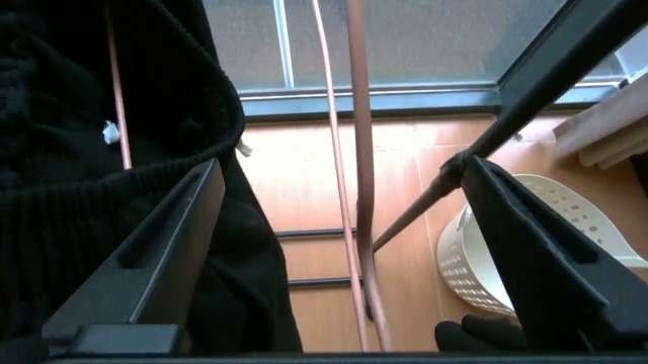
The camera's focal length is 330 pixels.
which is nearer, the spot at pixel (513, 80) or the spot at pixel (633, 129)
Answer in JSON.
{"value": "spot at pixel (633, 129)"}
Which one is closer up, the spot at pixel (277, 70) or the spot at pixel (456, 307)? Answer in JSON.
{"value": "spot at pixel (456, 307)"}
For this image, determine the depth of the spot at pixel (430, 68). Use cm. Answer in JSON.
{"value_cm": 124.4}
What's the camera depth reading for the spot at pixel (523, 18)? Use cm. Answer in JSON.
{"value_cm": 101.8}
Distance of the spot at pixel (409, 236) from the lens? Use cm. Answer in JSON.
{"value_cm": 113.7}
